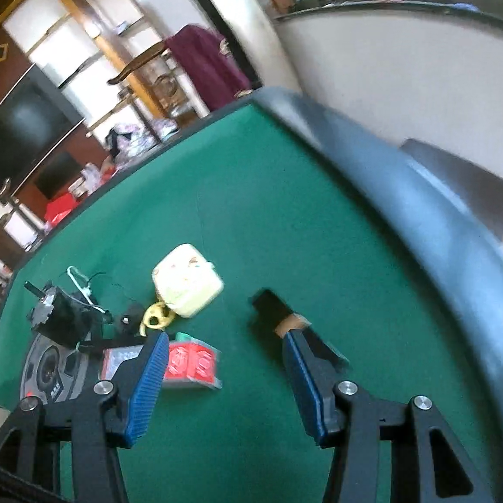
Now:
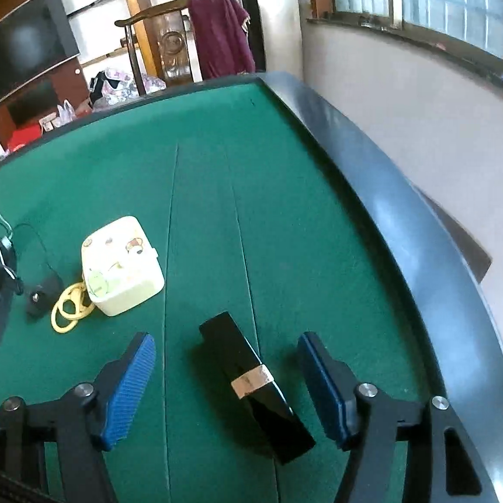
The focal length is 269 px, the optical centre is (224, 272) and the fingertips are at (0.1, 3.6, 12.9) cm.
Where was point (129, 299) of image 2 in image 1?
[199, 302]
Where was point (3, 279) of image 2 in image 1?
[91, 317]
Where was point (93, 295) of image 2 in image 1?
[172, 304]
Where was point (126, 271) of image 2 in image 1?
[191, 282]
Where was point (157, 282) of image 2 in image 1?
[218, 284]
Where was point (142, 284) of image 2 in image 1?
[206, 289]
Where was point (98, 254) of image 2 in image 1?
[167, 277]
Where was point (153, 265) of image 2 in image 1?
[210, 273]
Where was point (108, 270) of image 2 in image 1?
[178, 285]
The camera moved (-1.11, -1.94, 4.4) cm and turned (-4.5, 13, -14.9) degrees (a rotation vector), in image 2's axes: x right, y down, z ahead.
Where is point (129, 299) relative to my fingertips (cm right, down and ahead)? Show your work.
In image 1: (199, 302)
Lens distortion: small
With the camera's turn undone = (199, 302) rotated by (4.5, -13, 14.9) degrees = (131, 266)
Shift in y = 266 - 299 = -33 px
Pixels from centre = 266 - 272 = -6 px
Depth = (focal length * move down - pixels from centre * move ahead) / shift = (269 * (-1.94) - (-6) * 4.4) / (-33) = (-521.86 - (-26.4)) / (-33) = -495.46 / (-33) = 15.0 cm
Right of the camera ≈ -5.6 cm
Down from the camera ≈ 1.6 cm
From the fingertips = (right, down, depth) - fingertips = (-5.6, 1.6, 15.0) - (0.1, 3.6, 12.9) = (-5.7, -2.0, 2.1) cm
Between the fingers? no
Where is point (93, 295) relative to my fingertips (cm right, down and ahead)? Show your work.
In image 1: (172, 304)
Lens distortion: large, but it mostly cancels out here
With the camera's turn undone = (172, 304) rotated by (4.5, -13, 14.9) degrees = (101, 261)
Shift in y = 261 - 295 = -34 px
Pixels from centre = 261 - 272 = -11 px
Depth = (focal length * move down - pixels from centre * move ahead) / shift = (269 * (-1.94) - (-11) * 4.4) / (-34) = (-521.86 - (-48.4)) / (-34) = -473.46 / (-34) = 13.9 cm
Right of the camera ≈ -7.4 cm
Down from the camera ≈ 1.3 cm
From the fingertips = (right, down, depth) - fingertips = (-7.4, 1.3, 13.9) - (0.1, 3.6, 12.9) = (-7.5, -2.3, 1.0) cm
Between the fingers? no
